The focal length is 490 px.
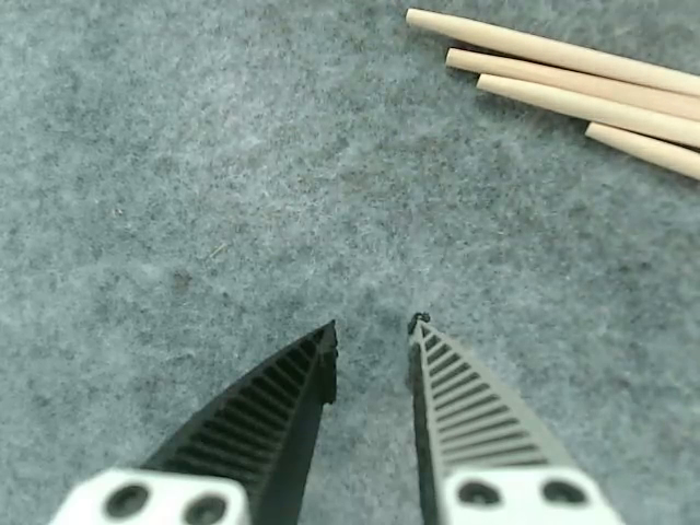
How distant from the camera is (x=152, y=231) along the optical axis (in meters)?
0.139

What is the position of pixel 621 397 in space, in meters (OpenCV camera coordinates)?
(0.067, 0.033, 0.121)

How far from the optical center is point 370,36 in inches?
5.37

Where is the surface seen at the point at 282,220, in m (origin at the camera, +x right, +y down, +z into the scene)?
(-0.018, -0.011, 0.135)

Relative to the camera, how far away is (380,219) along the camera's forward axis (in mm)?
132

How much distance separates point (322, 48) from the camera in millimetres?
138

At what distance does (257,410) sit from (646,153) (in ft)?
0.361

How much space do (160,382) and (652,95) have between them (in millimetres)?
147

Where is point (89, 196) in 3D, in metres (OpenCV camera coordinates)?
(-0.074, -0.019, 0.141)

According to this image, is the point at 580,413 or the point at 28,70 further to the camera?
the point at 28,70

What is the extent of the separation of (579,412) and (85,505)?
10.8 centimetres

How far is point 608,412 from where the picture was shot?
121mm

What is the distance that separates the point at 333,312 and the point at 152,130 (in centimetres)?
7.3

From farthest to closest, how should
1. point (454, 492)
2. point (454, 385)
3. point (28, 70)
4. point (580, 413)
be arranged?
point (28, 70) > point (580, 413) > point (454, 385) > point (454, 492)

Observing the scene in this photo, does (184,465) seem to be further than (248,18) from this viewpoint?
No

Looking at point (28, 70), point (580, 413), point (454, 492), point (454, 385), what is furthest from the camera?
point (28, 70)

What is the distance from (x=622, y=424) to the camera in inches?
4.75

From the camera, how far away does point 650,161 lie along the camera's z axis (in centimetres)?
12.4

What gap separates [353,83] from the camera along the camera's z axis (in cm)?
13.6

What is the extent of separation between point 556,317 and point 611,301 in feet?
0.046

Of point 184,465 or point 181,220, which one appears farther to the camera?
point 181,220

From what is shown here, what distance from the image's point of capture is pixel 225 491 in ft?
0.228

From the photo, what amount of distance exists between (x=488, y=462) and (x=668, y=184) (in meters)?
0.091
